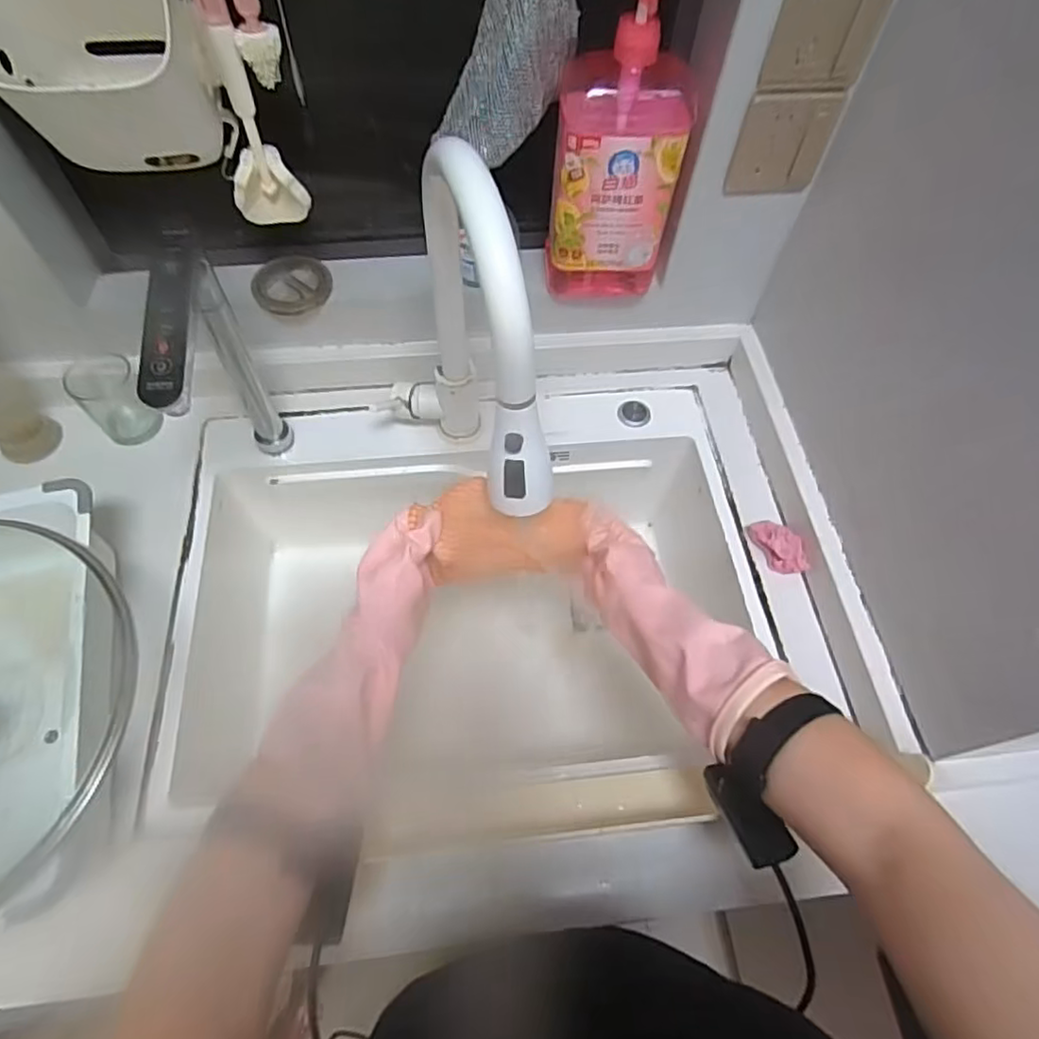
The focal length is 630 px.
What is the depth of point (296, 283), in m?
0.670
